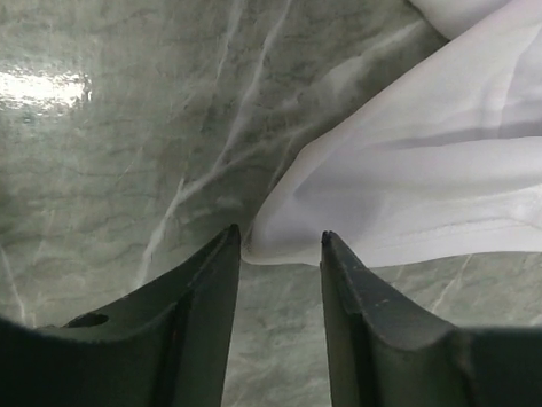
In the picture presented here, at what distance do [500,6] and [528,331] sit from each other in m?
0.126

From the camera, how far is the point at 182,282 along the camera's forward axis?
0.099 meters

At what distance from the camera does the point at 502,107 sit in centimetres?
14.4

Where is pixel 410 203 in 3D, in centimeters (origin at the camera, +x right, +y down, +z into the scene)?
(5.0, 0.0, 15.8)

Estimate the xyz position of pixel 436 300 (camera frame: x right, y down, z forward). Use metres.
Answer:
(0.078, 0.046, 0.209)

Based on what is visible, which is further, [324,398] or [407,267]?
[324,398]

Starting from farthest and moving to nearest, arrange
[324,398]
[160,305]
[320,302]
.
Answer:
[324,398]
[320,302]
[160,305]

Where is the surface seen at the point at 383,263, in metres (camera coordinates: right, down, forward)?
(0.046, 0.024, 0.182)

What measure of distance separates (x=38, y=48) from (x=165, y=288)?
0.076 metres

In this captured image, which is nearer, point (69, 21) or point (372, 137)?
point (69, 21)

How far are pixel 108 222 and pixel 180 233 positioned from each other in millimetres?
24

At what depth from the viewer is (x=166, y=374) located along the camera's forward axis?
0.074 m

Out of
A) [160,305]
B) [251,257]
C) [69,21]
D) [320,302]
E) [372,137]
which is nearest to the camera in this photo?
[160,305]

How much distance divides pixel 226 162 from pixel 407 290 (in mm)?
106

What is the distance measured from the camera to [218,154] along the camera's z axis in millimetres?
148

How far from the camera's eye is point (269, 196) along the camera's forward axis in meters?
0.157

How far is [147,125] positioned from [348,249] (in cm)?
7.1

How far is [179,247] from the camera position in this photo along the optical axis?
0.534 ft

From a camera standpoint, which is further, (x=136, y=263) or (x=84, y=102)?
(x=136, y=263)

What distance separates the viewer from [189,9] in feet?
0.406

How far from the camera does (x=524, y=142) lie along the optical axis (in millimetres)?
142

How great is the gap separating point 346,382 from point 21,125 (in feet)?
0.372

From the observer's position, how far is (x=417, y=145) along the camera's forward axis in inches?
5.80
